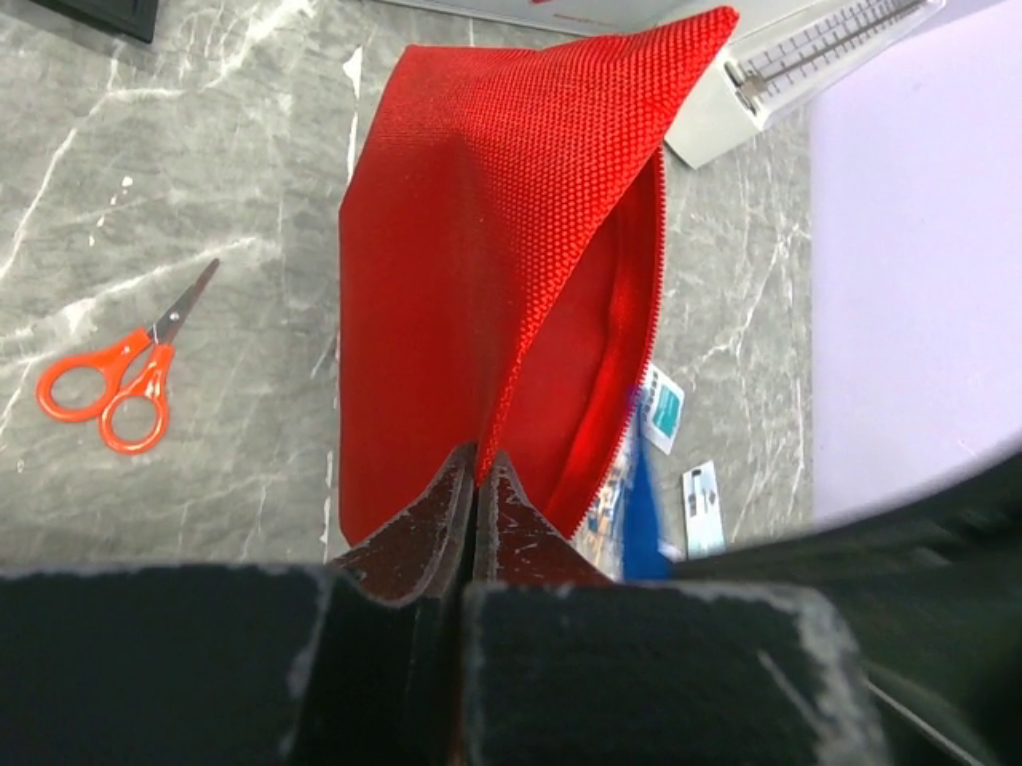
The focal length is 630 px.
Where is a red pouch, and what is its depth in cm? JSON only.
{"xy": [502, 211], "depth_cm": 12.1}
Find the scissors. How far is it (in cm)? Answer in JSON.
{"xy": [112, 363], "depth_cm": 25.0}
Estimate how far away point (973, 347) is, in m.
0.641
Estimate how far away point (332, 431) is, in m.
0.314
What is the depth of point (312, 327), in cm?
30.9
